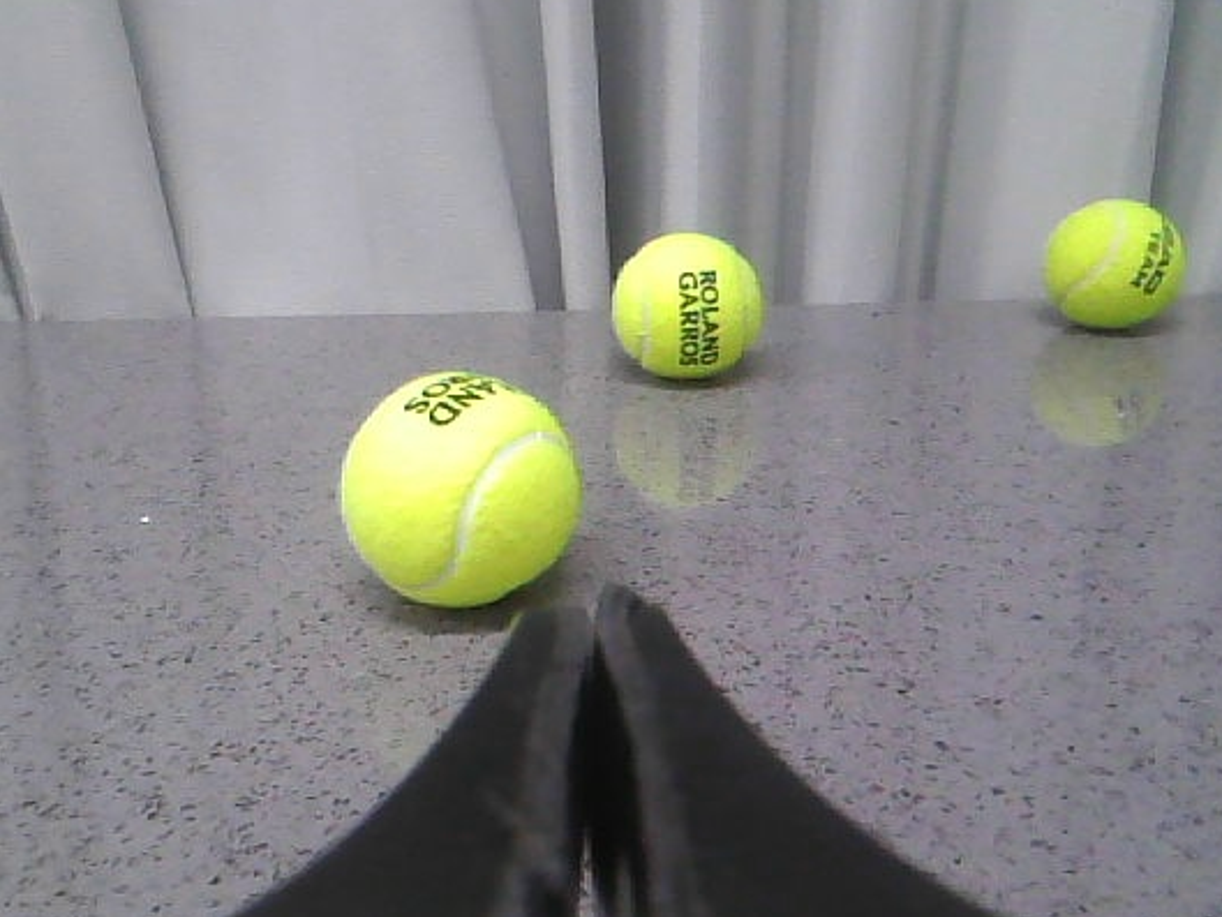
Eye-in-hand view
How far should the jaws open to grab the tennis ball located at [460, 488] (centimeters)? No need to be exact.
about 7 cm

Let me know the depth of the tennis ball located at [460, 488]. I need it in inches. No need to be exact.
about 12 in

